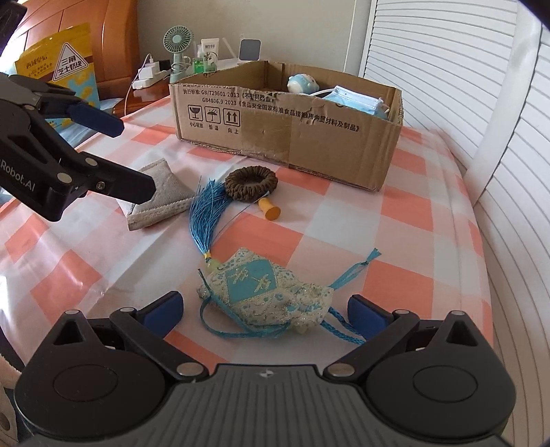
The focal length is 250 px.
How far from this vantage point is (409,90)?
50.9 centimetres

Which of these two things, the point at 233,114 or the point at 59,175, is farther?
the point at 233,114

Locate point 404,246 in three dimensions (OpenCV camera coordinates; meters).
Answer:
(0.115, 0.009, 0.193)

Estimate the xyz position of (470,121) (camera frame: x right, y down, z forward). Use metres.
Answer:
(0.363, -0.204, 0.314)

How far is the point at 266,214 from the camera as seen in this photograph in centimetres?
20.7

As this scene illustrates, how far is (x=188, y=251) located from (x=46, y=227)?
0.553 feet

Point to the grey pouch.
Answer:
(160,195)

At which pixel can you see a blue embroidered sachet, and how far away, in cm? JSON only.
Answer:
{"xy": [264, 292], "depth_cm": 14.0}

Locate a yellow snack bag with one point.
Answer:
[57, 72]

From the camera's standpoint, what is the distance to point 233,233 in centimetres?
19.9

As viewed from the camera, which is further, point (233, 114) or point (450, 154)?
point (450, 154)

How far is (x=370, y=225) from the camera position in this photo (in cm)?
21.0

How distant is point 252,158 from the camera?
274mm

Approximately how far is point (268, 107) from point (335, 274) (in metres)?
0.163

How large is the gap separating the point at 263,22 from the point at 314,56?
24.6cm

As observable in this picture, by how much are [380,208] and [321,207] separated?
0.058 meters

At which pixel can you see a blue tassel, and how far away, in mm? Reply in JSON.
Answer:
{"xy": [205, 220], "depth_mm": 200}

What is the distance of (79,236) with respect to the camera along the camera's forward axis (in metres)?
0.185

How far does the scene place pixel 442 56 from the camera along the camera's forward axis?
34.5cm

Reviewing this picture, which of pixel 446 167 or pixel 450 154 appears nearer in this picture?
pixel 446 167

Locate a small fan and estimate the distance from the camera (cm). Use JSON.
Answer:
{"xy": [177, 48], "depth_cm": 64.7}

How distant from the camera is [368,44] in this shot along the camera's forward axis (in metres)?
0.702
